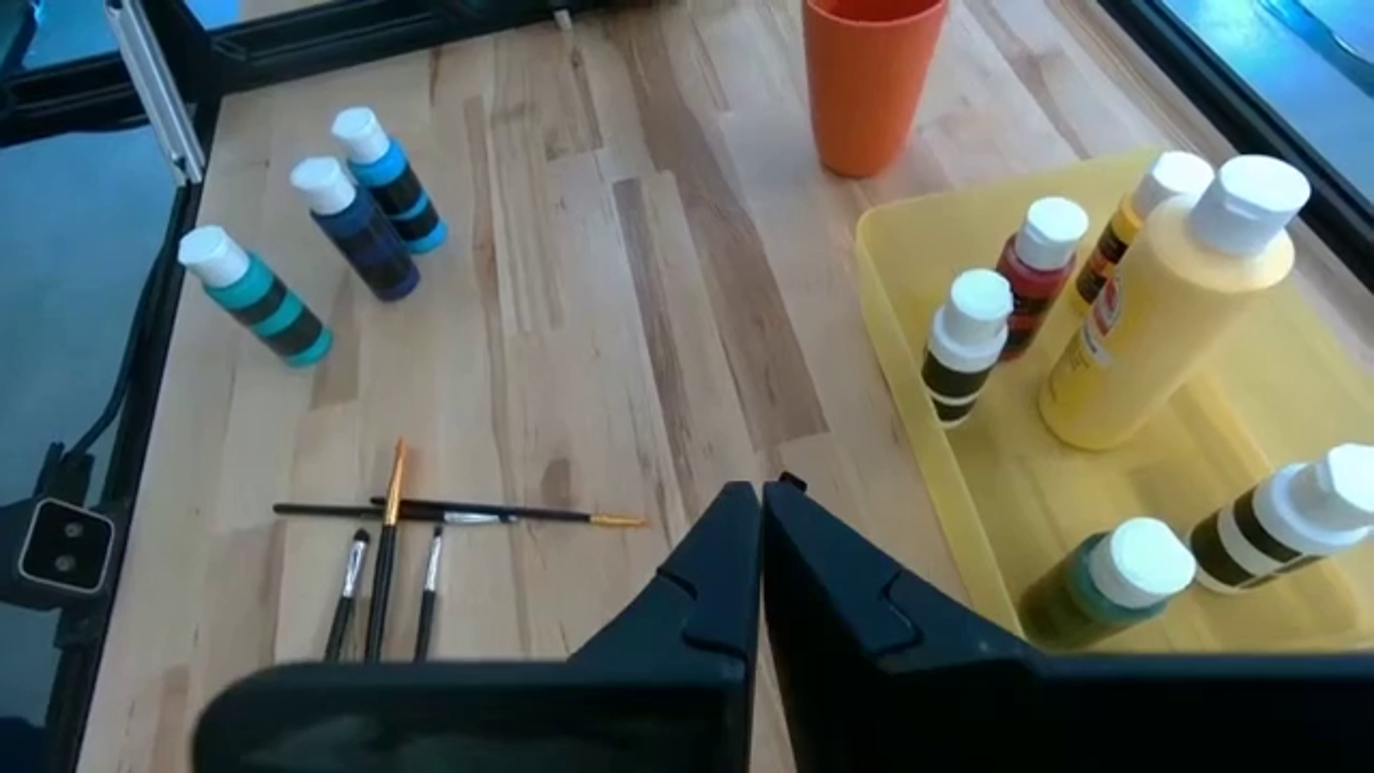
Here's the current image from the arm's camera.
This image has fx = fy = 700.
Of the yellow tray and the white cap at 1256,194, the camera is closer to the white cap.
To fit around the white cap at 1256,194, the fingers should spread 3 cm.
